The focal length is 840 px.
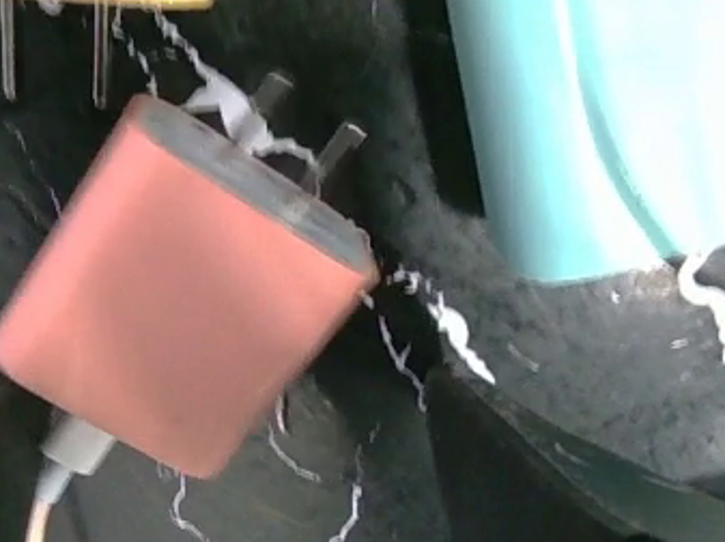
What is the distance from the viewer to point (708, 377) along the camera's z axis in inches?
6.38

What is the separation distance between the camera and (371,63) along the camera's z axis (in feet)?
0.433

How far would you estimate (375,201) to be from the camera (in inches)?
5.55

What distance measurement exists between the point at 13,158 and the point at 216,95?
0.114 feet

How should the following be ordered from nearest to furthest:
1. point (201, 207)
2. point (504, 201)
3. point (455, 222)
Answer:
point (201, 207) < point (504, 201) < point (455, 222)

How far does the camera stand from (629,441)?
16.6 centimetres

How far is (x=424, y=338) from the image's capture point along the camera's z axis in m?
0.152

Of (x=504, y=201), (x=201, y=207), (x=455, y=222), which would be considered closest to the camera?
(x=201, y=207)

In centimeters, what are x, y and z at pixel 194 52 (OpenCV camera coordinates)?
(-2.6, -3.4, 12.8)

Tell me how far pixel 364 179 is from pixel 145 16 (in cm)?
4.3

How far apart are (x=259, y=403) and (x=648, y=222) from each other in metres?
0.058

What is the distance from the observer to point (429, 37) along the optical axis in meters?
0.131

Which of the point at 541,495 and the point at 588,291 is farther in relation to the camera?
the point at 588,291

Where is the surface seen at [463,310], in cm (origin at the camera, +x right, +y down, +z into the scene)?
(1.7, 0.7, 15.1)

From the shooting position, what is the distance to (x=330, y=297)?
10.9 cm

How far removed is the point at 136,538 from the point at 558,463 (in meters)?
0.097

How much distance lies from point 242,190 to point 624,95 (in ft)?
0.164

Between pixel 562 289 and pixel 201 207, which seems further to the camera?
pixel 562 289

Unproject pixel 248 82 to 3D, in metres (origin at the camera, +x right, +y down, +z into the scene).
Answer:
(-0.018, -0.030, 0.131)

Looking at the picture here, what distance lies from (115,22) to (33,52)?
0.045 ft

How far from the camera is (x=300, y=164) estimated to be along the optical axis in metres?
0.137

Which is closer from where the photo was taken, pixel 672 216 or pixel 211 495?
pixel 672 216

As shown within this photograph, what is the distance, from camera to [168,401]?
11.0 centimetres
